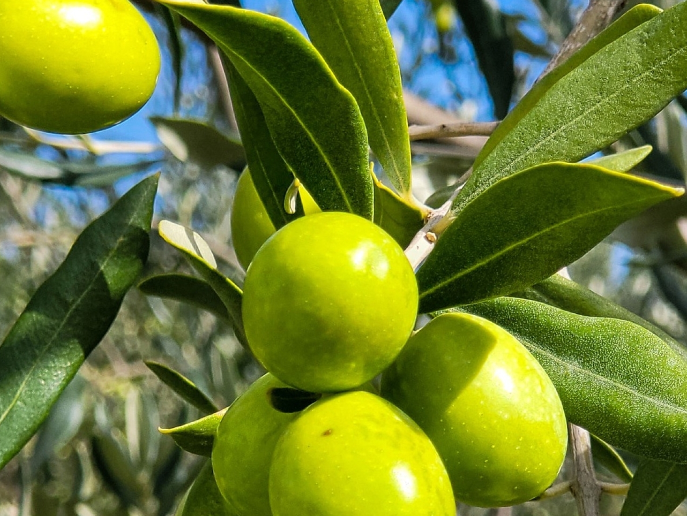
> How far is the narrow green leaf near (530,231) from where the picture was taken, in mm? A rough figure will do.
155 mm.
> How far does the camera sit from the spot at (524,398), in mm? A rough figure will do.
158 mm.
> Tell me how far into the scene the spot at (461,287) sits, measured from the camera. I need it in mm. A rough figure will do.
165 mm.
> How far is the spot at (585,353) from where the picture was taken, in mm? A rough figure will do.
170 mm.
> How far does the camera sit from the spot at (470,229), in mm? A rough figure will do.
159 mm.
> Tell me the distance between the narrow green leaf near (530,231) and the spot at (470,229). I need it in mm. A rough figure will do.
7 mm.
> Length of the straight line joining the spot at (461,287) and the spot at (524,398), in mm? A rough figure will do.
15 mm.
